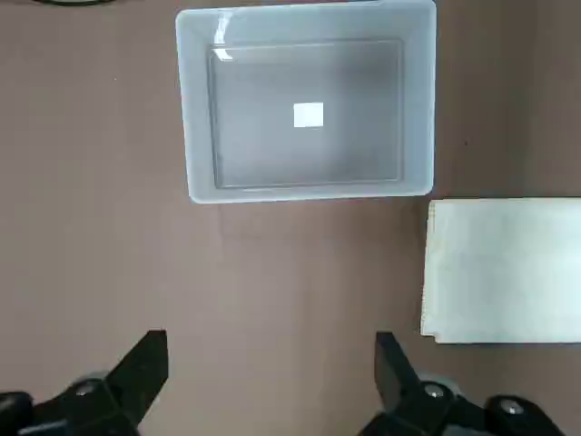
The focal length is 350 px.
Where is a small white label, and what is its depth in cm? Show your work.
Position in the image: (307, 113)
Endpoints: (294, 115), (322, 114)
Apparent size = √((322 − 294)² + (115 − 114)²) = 28 px
Actual size ≈ 4.4 cm
Depth = focal length × actual size / apparent size = 350 × 4.4 / 28 = 55.0 cm
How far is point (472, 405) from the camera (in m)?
0.098
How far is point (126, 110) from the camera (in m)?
0.550
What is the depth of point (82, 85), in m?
0.545
